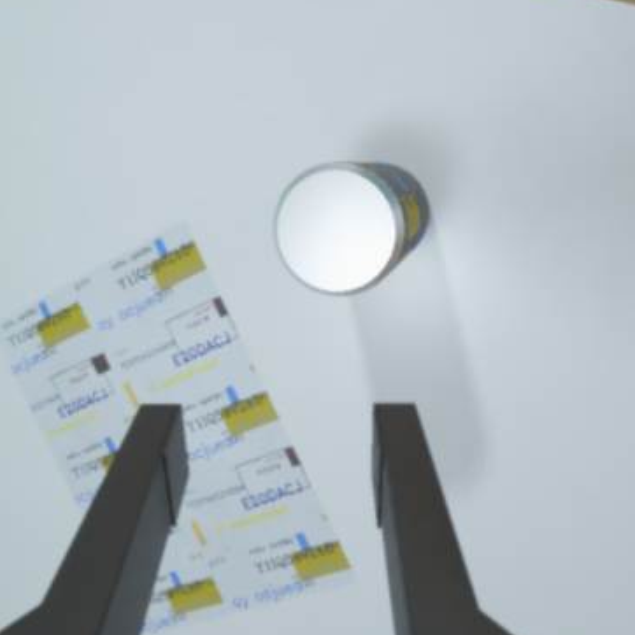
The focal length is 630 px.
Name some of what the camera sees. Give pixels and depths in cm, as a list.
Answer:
- can (348, 225): 29.9 cm

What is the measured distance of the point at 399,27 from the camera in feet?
1.264

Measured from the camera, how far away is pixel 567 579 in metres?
0.438

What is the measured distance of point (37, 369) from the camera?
523 millimetres

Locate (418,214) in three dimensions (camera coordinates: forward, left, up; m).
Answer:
(0.346, -0.055, 0.057)

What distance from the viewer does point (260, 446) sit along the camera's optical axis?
48.0cm

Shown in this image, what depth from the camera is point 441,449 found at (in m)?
0.442

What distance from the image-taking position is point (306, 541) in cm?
48.7

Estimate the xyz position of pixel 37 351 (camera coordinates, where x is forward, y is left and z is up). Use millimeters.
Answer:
(519, 233, -28)

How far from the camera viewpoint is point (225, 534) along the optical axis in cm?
50.7

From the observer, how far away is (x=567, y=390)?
40.9 cm
